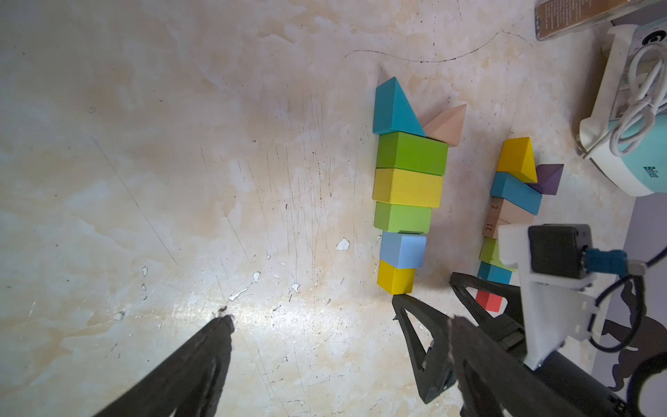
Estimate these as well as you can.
[request] depth of the surface at (x=148, y=121)
Don't use digits.
[reply] Fifteen centimetres.
[request] Could you estimate how far the surface at (x=481, y=67) is from the camera? Don't use digits.
[reply] Twenty-eight centimetres.
[request] Is the separation between the surface at (x=605, y=74) and the camera under 75 centimetres?
[reply] Yes.
[request] Depth difference? the surface at (x=597, y=352) vs. the surface at (x=419, y=369). Don't use digits.
[reply] Thirty-four centimetres.
[request] What depth does the camera see the surface at (x=464, y=273) at? Don't use digits.
[reply] Thirty centimetres.
